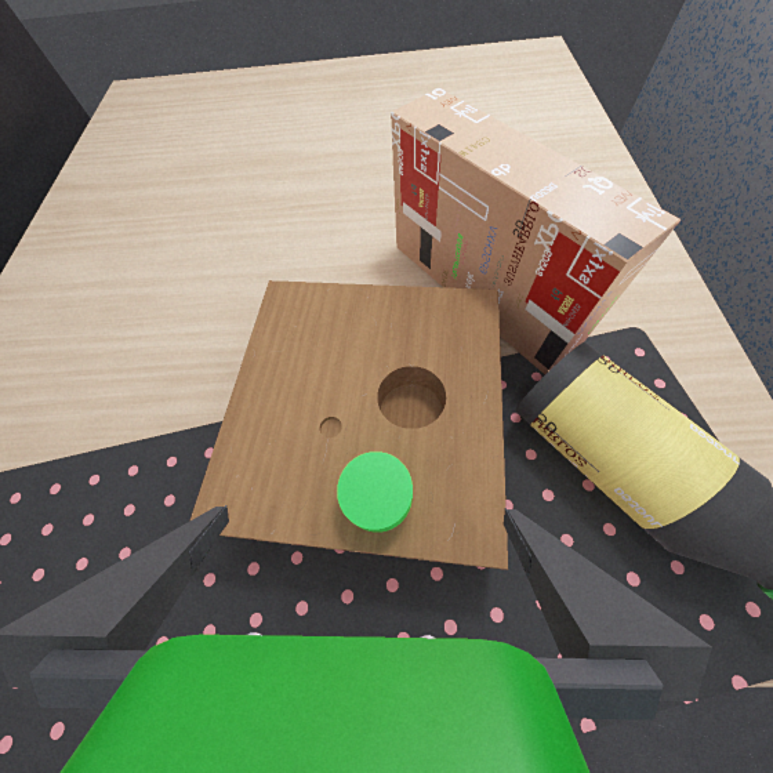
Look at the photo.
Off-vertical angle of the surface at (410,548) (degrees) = 90
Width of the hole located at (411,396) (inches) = 1.9
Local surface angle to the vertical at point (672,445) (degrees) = 83
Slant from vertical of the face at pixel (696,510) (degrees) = 50
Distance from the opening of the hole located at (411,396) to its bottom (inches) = 1.1
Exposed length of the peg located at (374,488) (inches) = 0.8
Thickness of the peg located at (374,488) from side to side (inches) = 1.7
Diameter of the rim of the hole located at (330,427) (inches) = 0.6
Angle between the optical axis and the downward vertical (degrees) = 26
